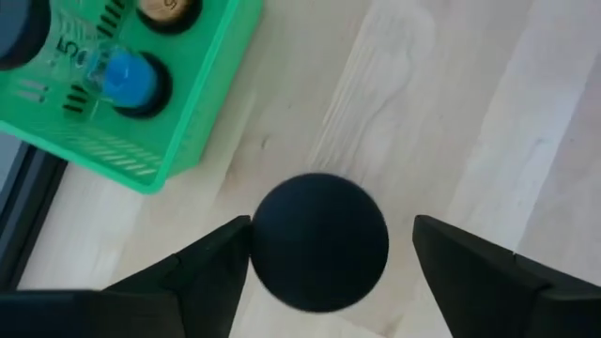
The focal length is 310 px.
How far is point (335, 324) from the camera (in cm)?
19.1
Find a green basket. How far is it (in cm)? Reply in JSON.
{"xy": [136, 150], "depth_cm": 19.8}
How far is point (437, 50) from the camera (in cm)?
18.9
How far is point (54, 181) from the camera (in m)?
0.21
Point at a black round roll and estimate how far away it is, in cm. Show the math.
Position in the image: (320, 238)
Edge pixels: (316, 312), (323, 174)
Size in pixels = √((323 − 316)² + (312 − 174)²) = 138 px
Physical size ≈ 4.5 cm
Distance from the camera = focal length × physical size / size in pixels = 310 × 4.5 / 138 = 10.1 cm
